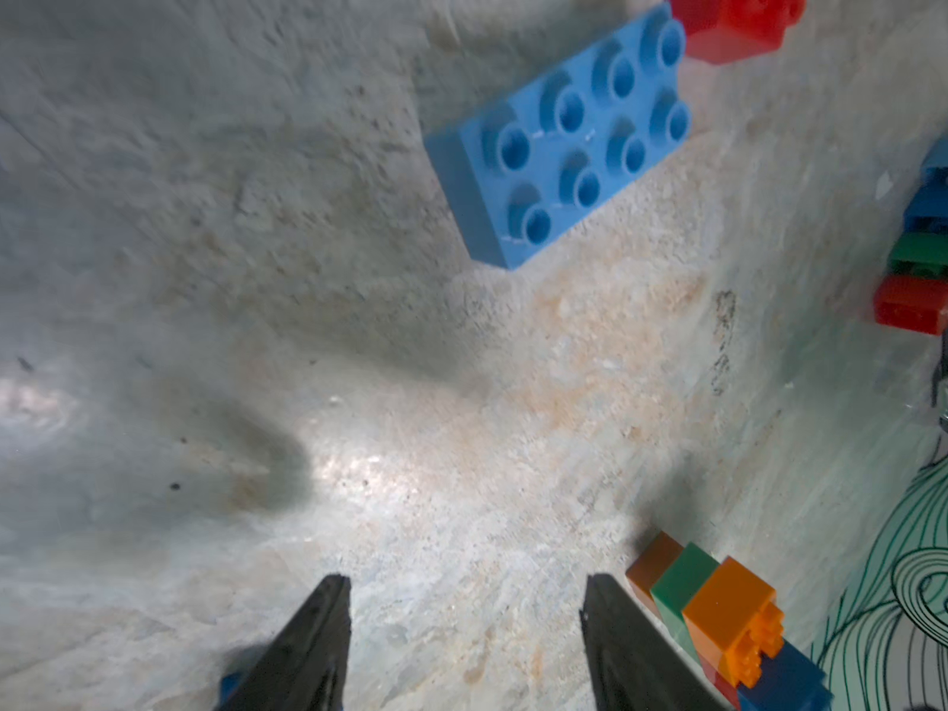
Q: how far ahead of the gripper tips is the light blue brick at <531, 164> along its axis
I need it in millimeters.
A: About 36 mm
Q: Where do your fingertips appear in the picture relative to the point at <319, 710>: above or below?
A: Above
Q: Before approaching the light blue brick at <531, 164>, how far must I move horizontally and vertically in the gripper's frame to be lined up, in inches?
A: Right: 0.6 in, then up: 3.3 in
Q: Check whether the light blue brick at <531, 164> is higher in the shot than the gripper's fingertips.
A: Yes
